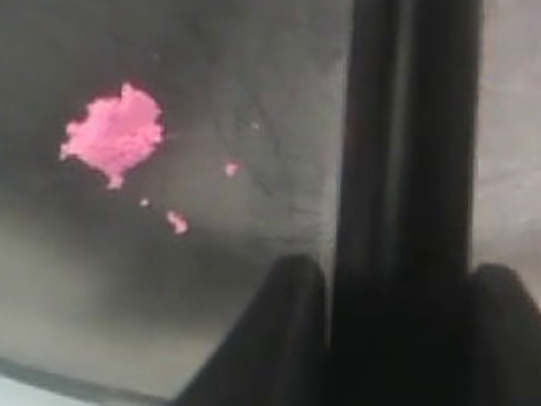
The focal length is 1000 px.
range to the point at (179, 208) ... 0.165 m
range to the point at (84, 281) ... 0.163 m
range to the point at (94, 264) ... 0.163 m
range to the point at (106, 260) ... 0.164 m
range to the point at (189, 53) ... 0.156 m
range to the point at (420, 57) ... 0.110 m
